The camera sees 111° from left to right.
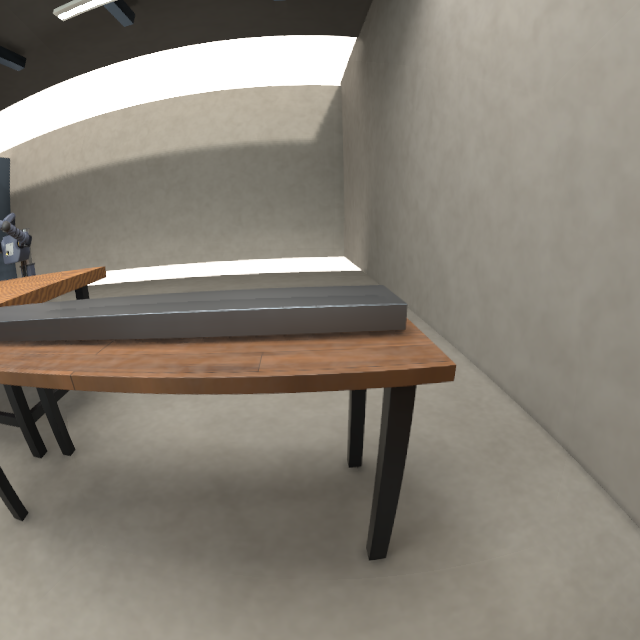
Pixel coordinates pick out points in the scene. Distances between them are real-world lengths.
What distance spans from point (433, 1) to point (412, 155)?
1.798 metres

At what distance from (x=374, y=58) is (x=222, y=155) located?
5.196 metres

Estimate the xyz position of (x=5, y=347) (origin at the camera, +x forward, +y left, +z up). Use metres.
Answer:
(0.725, 1.020, -0.089)

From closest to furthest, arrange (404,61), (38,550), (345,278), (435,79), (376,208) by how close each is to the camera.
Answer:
(38,550), (435,79), (404,61), (376,208), (345,278)

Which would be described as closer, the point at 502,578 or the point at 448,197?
the point at 502,578

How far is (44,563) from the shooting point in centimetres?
67.3

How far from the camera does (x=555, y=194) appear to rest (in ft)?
4.335

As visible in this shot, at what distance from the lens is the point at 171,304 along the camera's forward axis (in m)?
0.847

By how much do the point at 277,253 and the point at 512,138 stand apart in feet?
25.443

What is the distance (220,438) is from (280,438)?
0.313 metres

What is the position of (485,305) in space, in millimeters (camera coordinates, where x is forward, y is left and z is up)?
(2163, -1184, 104)

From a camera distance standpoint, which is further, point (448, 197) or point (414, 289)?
point (414, 289)

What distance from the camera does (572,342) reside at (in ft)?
4.263

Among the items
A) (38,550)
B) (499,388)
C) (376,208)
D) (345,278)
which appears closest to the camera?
(38,550)

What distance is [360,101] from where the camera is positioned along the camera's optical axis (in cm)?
558.6

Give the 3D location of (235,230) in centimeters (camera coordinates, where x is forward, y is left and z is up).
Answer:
(865.3, 231.9, 245.7)

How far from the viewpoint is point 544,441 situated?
1.387m

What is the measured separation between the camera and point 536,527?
90.4 cm

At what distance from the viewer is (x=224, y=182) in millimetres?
8230

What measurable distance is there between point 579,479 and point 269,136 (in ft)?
30.496

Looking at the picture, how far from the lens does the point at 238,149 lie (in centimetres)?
798.4

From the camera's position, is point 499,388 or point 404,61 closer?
point 499,388

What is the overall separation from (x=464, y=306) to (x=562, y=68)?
189.1cm
